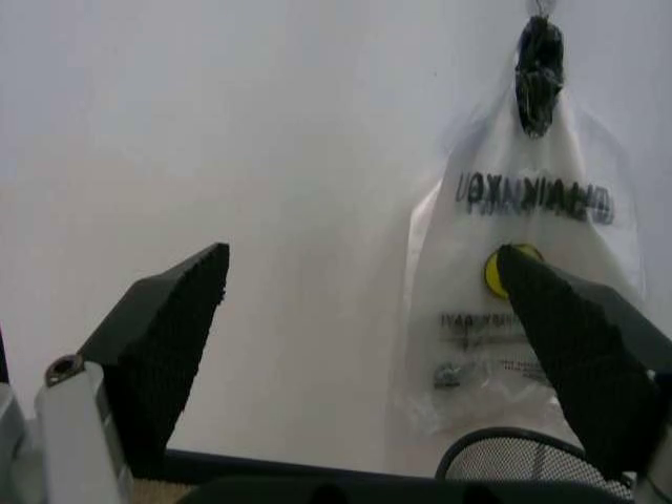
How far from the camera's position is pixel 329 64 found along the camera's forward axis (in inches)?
18.07

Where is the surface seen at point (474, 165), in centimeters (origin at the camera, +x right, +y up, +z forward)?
(18.0, 8.6, 44.4)

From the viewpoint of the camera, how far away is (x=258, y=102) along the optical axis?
470mm

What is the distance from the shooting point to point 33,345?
542 mm

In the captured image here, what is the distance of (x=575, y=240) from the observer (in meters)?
0.446

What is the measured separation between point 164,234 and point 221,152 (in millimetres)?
128

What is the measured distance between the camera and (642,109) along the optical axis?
0.459 m

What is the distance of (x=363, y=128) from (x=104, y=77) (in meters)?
0.368

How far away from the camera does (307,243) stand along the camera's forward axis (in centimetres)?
49.8

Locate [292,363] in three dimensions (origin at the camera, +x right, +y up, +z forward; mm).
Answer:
(-67, -129, 529)

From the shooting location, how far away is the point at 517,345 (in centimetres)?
48.0

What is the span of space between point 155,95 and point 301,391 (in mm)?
389

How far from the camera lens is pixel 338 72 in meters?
0.460

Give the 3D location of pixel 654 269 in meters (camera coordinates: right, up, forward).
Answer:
(0.462, -0.018, 0.493)

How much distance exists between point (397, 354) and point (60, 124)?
1.789 ft

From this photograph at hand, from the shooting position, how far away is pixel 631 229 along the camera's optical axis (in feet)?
1.426

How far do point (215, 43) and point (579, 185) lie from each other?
0.500 meters

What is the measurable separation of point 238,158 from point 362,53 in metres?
0.202
